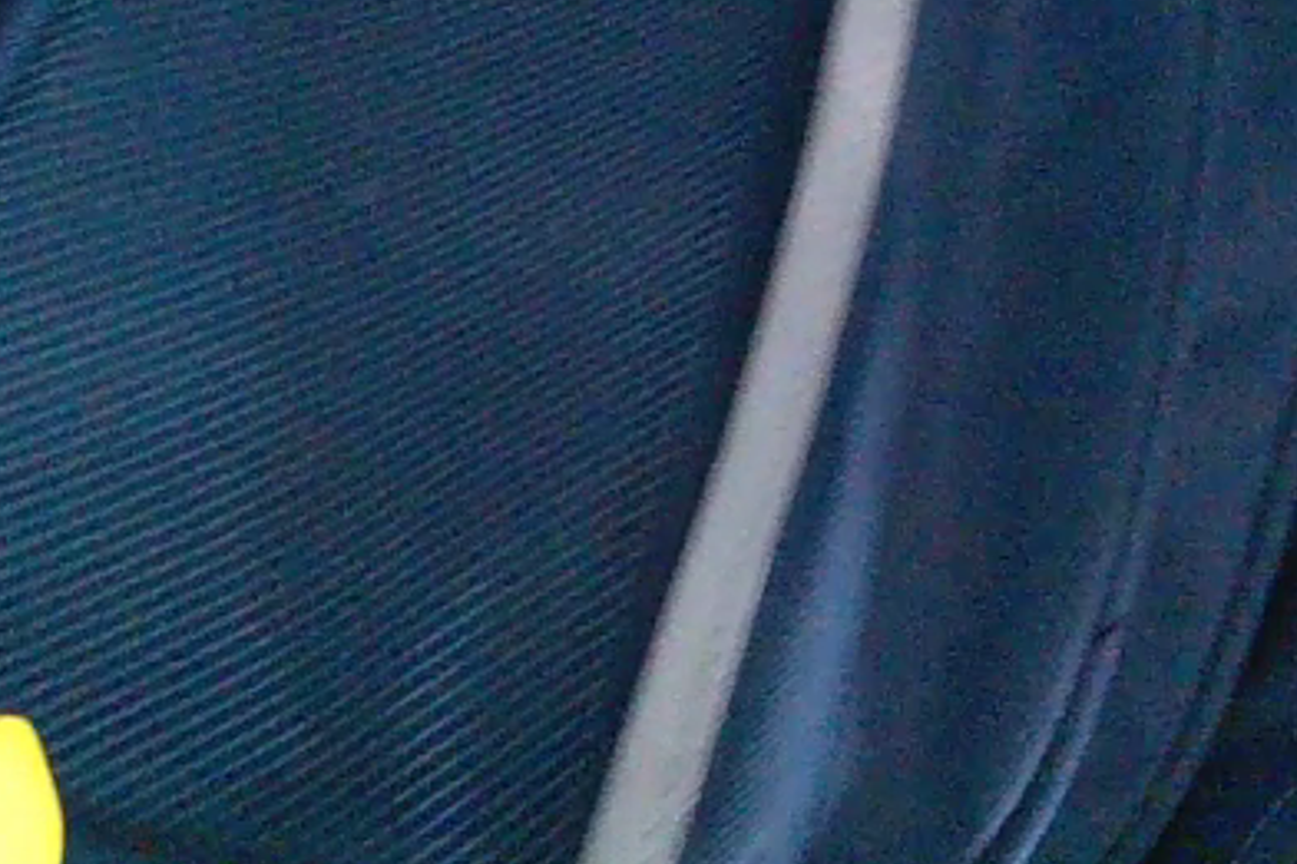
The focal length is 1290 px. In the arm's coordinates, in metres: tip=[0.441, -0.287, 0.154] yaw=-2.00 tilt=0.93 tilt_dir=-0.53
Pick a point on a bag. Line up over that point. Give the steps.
Bag: pixel (679, 299)
Going straight down, the gripper lands at: (620, 851)
Gap right in the picture ≈ 0.005 m
Gap up in the picture ≈ 0.066 m
Picture right, in the arm's axes = (cos(yaw), sin(yaw)) = (cos(-2.00), sin(-2.00)) = (-0.416, -0.909)
Picture up, in the arm's axes = (-sin(yaw), cos(yaw)) = (0.909, -0.416)
Move = gap right * picture right + gap up * picture up = 0.005 * (-0.416, -0.909) + 0.066 * (0.909, -0.416) = (0.058, -0.032) m
New position = tip + move = (0.441, -0.287) + (0.058, -0.032) = (0.499, -0.319) m
Distance to move = sqrt(0.058^2 + (-0.032)^2) = 0.066 m
Lined up before the move (within 0.02 m)? 0.066 >= 0.02, so no
